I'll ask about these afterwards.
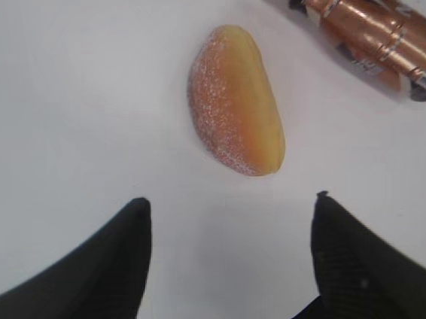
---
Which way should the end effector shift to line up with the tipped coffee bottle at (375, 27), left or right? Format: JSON {"estimate": "right"}
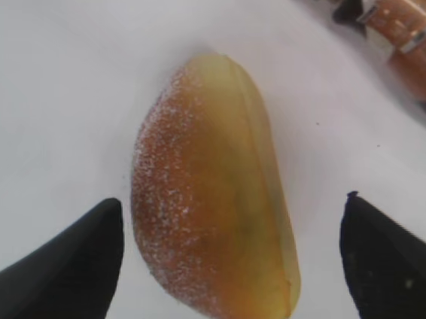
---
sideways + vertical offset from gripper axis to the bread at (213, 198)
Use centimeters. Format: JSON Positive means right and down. {"right_cm": -0.6, "down_cm": -0.4}
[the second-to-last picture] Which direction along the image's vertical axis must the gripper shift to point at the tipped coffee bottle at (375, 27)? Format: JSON {"estimate": "up"}
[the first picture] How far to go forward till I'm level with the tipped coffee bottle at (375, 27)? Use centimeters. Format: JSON {"estimate_cm": 18.0}
